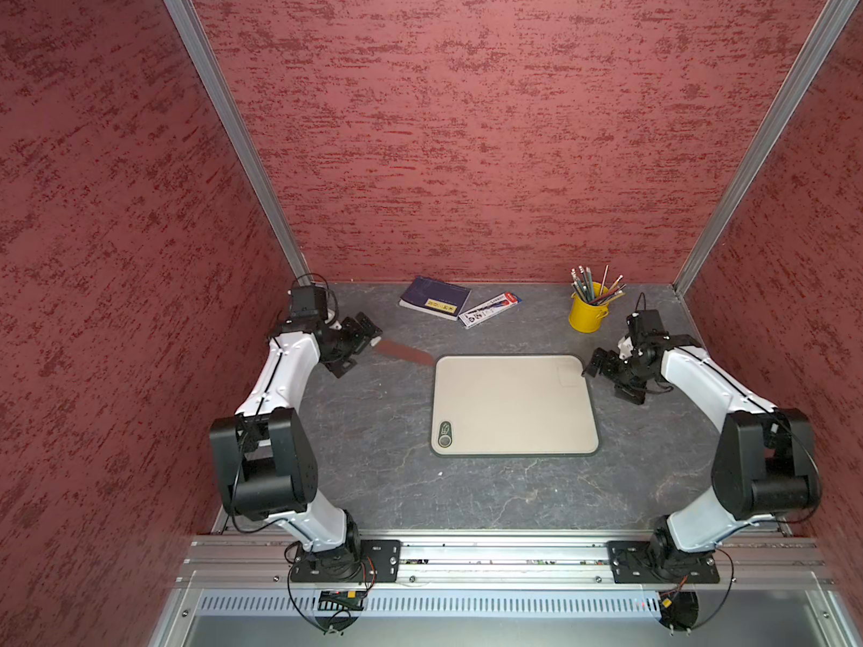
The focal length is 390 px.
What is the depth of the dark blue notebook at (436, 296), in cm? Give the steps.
True size ≈ 18.9 cm
Edges: (408, 286), (464, 306)
Size in pixels = √((464 − 408)² + (306 − 286)²) = 59 px
Distance = focal length × true size / size in pixels = 390 × 18.9 / 59 = 124.9 cm
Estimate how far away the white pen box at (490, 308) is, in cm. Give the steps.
True size ≈ 18.8 cm
Edges: (463, 322), (517, 295)
Size in pixels = √((517 − 463)² + (322 − 295)²) = 60 px
Distance = focal length × true size / size in pixels = 390 × 18.8 / 60 = 122.2 cm
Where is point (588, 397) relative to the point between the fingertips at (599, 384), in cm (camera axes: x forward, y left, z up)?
5.8, 1.0, -4.2
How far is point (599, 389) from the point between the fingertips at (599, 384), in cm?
9.0
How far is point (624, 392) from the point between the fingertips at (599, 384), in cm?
9.4
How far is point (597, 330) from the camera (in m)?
1.113
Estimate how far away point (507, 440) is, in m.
0.909
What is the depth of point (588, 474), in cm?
86.9
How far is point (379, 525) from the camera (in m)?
0.798
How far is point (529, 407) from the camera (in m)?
0.952
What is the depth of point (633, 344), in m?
0.780
